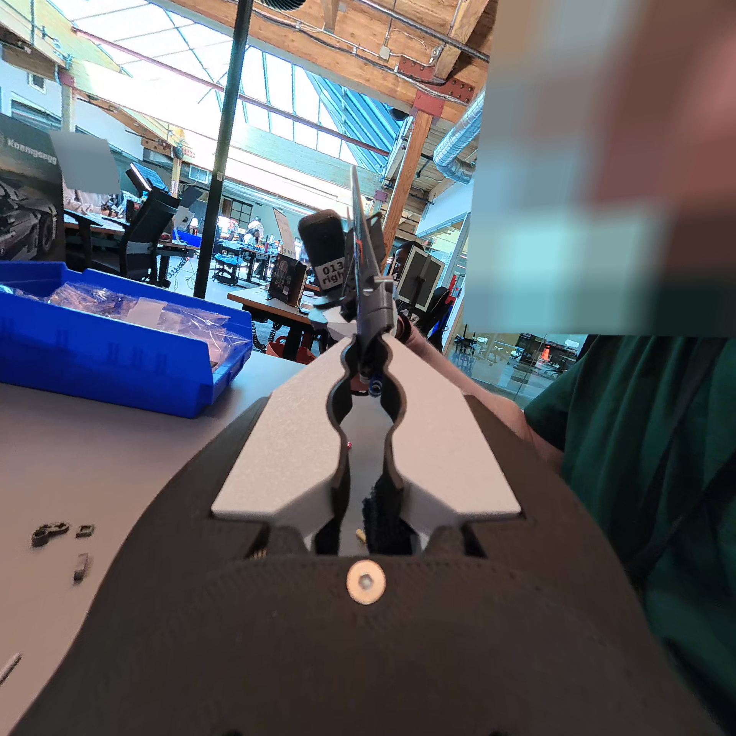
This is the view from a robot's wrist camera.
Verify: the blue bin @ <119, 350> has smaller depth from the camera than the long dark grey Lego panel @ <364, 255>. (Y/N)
N.
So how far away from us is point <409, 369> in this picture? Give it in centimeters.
The depth is 10.6 cm.
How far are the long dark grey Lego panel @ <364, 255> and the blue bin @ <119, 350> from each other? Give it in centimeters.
About 32.2 cm.
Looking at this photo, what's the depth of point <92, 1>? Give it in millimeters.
Close to 3979 mm.
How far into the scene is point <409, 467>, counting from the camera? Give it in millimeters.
About 72 mm.
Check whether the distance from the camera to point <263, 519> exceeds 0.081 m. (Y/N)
N.
